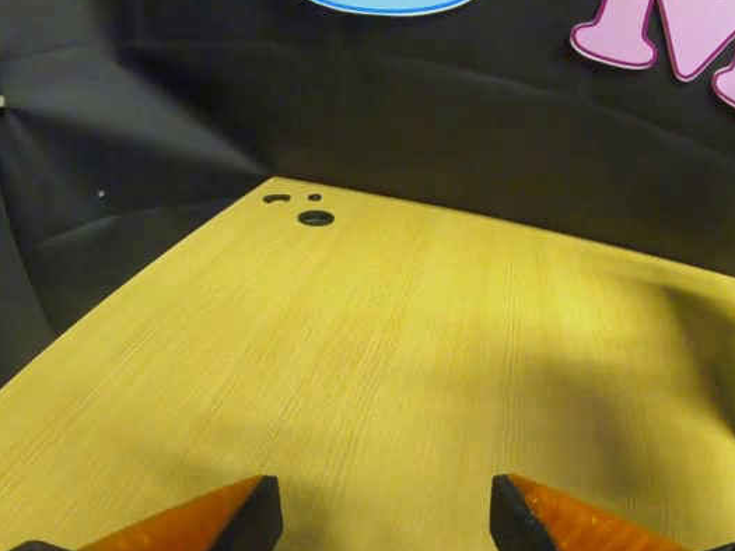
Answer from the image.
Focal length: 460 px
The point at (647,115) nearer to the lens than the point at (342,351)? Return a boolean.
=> False
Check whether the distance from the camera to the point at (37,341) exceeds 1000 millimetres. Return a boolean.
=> False
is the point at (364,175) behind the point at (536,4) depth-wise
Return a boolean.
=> True
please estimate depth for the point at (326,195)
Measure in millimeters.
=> 751 millimetres.
